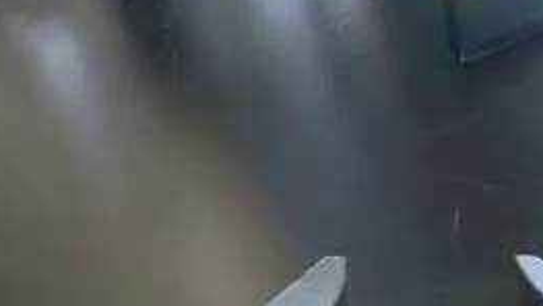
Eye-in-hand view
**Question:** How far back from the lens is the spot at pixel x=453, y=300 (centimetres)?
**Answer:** 21 cm.

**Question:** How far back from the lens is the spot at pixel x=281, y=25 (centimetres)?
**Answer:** 41 cm.

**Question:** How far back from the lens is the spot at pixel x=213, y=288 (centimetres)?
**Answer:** 25 cm.

